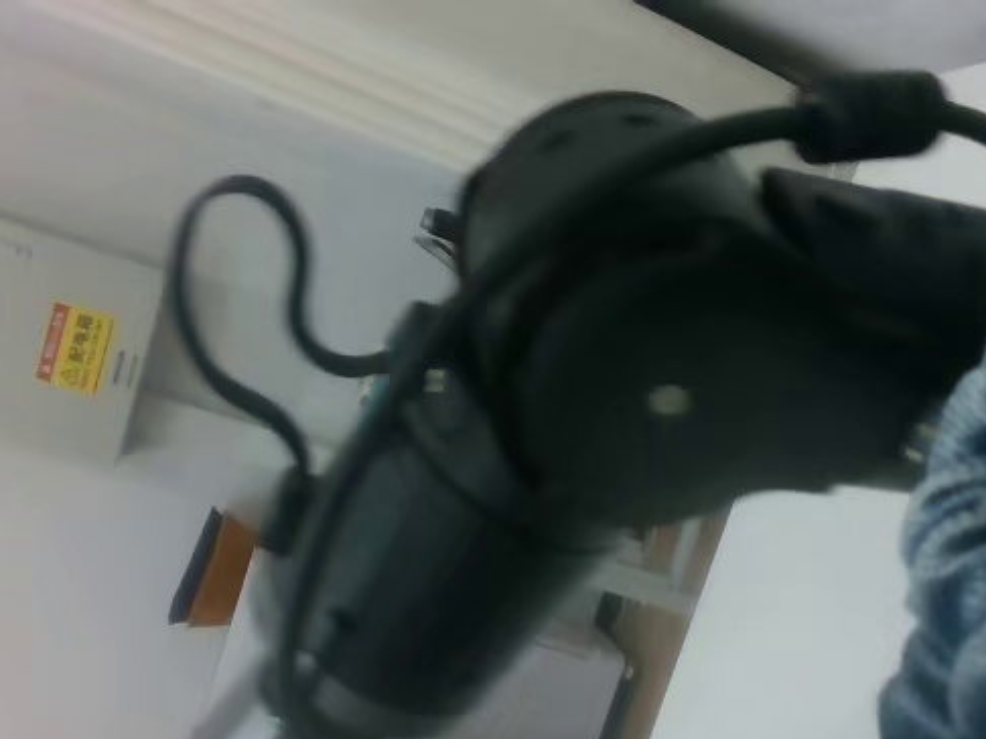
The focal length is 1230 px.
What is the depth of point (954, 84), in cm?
75.4
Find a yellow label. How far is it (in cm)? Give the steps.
Pixel: (82, 346)
Edges: (65, 388), (85, 309)
Apparent size = sqrt((85 - 65)^2 + (388 - 309)^2) = 81 px
Actual size: about 19.7 cm
Depth = focal length * actual size / apparent size = 1230 * 19.7 / 81 = 299.1 cm
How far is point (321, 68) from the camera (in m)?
0.793
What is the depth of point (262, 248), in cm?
292.3
